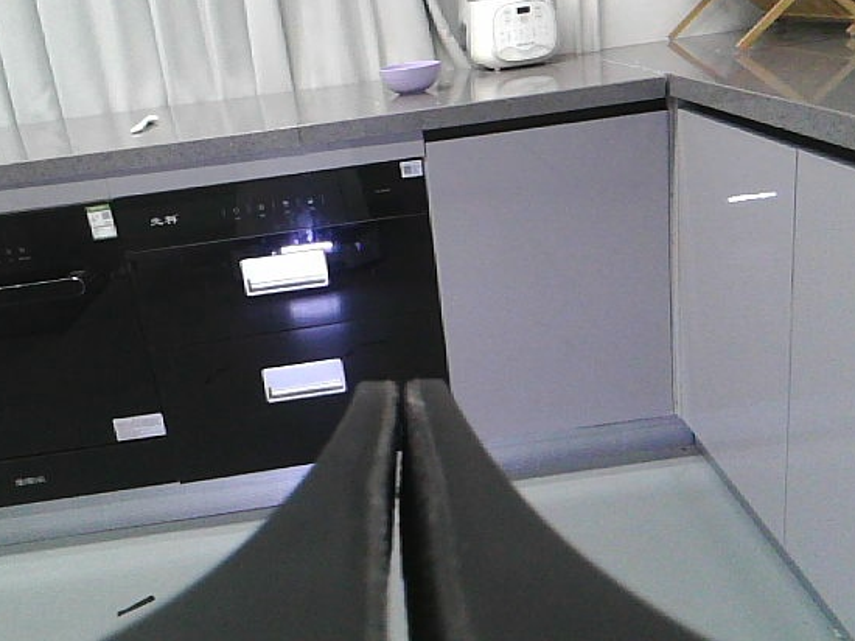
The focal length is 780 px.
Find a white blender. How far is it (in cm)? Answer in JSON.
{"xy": [509, 19], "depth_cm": 179.5}
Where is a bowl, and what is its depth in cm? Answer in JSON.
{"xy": [406, 78], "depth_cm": 160.2}
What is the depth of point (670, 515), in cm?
152.7
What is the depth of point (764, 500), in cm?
128.9
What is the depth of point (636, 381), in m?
1.64
